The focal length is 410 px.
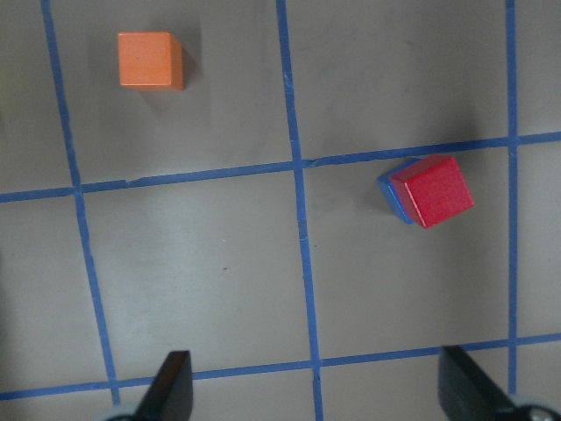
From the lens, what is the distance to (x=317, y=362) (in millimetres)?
488

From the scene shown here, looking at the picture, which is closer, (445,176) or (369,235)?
(445,176)

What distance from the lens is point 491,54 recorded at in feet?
1.412

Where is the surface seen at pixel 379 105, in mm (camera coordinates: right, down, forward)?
(101, -111, 439)

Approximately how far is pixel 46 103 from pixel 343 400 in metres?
0.483

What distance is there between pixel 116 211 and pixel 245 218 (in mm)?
146

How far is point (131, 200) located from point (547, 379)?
54.3cm

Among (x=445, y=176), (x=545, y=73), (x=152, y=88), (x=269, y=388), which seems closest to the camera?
(x=445, y=176)

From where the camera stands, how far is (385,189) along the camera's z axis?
1.389 feet

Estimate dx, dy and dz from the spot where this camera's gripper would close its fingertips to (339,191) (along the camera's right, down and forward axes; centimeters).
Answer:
(5.0, -7.8, 29.4)

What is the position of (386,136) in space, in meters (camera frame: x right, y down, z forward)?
(0.110, -0.078, 0.444)

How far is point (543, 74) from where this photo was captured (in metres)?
0.434

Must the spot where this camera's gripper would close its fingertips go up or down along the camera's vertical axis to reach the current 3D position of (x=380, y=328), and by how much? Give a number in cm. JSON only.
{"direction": "down", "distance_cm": 8.3}

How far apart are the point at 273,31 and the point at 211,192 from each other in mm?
184

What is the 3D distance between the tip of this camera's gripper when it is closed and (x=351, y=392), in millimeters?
381

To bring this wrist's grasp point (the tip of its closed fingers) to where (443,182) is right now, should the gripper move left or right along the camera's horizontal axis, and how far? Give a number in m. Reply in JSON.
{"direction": "right", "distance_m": 0.127}

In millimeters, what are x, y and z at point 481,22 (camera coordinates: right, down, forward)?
(206, -195, 425)

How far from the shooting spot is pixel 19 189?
450mm

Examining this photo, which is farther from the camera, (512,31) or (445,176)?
(512,31)

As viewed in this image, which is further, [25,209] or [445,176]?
[25,209]

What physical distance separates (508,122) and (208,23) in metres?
0.340

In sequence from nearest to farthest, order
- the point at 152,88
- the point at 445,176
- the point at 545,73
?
1. the point at 445,176
2. the point at 152,88
3. the point at 545,73

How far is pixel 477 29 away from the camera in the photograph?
0.426 m

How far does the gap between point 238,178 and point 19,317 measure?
0.309 meters

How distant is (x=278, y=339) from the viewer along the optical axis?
483 mm

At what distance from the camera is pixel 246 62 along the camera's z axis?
0.430 m

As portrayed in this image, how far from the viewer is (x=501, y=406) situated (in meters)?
0.109
